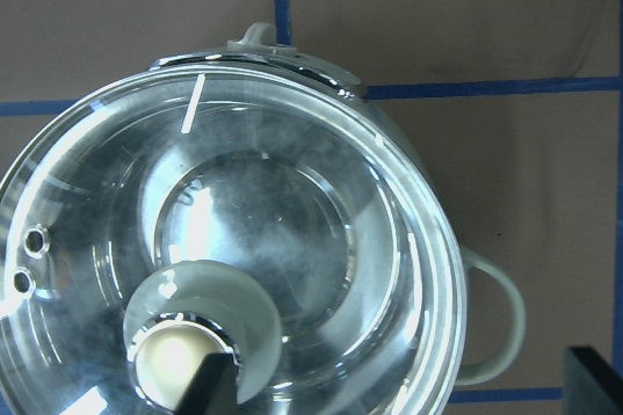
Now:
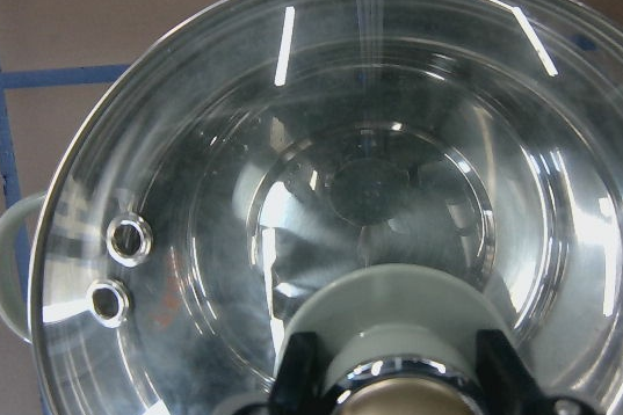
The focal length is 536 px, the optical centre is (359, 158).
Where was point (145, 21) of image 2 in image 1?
[83, 65]
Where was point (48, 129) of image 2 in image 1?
[1, 151]
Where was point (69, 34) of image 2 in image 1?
[20, 74]
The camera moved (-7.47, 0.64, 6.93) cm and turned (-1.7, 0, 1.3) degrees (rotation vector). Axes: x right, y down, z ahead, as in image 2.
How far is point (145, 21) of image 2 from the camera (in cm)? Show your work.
In image 1: (83, 65)
Lens distortion: small
Without the rotation = (83, 65) rotated by (1.7, 0, -1.3) degrees = (79, 55)
Shift in x = 79 - 145 = -66 px
Pixels from centre = 79 - 359 = -280 px
Depth = (focal length × move right - pixels from centre × move ahead) / shift = (536 × (-7.47) - (-280) × 6.93) / (-66) = (-4003.92 - (-1940.4)) / (-66) = -2063.52 / (-66) = 31.3 cm
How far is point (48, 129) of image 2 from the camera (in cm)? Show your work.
In image 1: (1, 151)
Lens distortion: small
Without the rotation = (1, 151) rotated by (1.7, 0, -1.3) degrees = (1, 143)
Shift in x = 1 - 48 = -47 px
Pixels from centre = 1 - 359 = -358 px
Depth = (focal length × move right - pixels from centre × move ahead) / shift = (536 × (-7.47) - (-358) × 6.93) / (-47) = (-4003.92 - (-2480.94)) / (-47) = -1522.98 / (-47) = 32.4 cm
